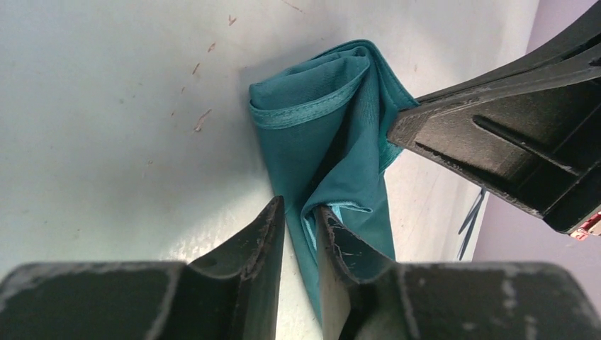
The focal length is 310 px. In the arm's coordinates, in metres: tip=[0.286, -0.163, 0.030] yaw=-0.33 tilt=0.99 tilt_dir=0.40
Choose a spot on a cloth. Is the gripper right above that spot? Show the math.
Cloth: pixel (326, 105)
Where the gripper would land: (298, 207)
Error right in the image ≈ 0.010 m
Error up in the image ≈ 0.049 m
Image right, in the arm's axes = (cos(yaw), sin(yaw)) = (cos(-0.33), sin(-0.33)) = (0.946, -0.324)
Image up, in the arm's axes = (-sin(yaw), cos(yaw)) = (0.324, 0.946)
Move = error right * image right + error up * image up = 0.010 * (0.946, -0.324) + 0.049 * (0.324, 0.946) = (0.025, 0.043) m
Goal = tip + move = (0.286, -0.163) + (0.025, 0.043) = (0.311, -0.120) m
Distance to move = sqrt(0.025^2 + 0.043^2) = 0.050 m
Lined up (within 0.02 m)? 0.050 >= 0.02, so no
